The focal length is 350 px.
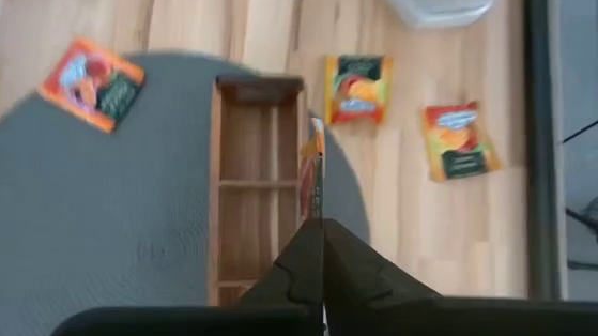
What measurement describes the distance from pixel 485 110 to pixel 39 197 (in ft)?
1.424

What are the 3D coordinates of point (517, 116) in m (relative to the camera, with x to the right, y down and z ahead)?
(0.226, -0.054, 0.366)

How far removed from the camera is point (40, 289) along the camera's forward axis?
0.282 meters

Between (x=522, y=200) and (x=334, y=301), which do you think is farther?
(x=522, y=200)

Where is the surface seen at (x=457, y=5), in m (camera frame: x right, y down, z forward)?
(0.150, -0.154, 0.336)

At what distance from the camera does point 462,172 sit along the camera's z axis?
0.344 m

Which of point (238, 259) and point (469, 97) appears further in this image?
point (469, 97)

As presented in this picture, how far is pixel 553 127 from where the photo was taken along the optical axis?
13.84 inches

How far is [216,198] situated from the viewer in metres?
0.268

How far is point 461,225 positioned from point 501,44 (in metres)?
0.200

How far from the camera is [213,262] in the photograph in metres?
0.260

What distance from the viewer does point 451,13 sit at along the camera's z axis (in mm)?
347

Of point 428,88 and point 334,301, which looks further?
point 428,88

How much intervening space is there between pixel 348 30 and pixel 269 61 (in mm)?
89

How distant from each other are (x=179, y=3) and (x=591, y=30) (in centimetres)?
169.4

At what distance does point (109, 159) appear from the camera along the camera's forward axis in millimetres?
307

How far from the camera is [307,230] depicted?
94mm

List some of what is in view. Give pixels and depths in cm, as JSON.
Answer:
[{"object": "brown wooden slotted tray", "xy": [258, 189], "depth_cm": 31.1}]
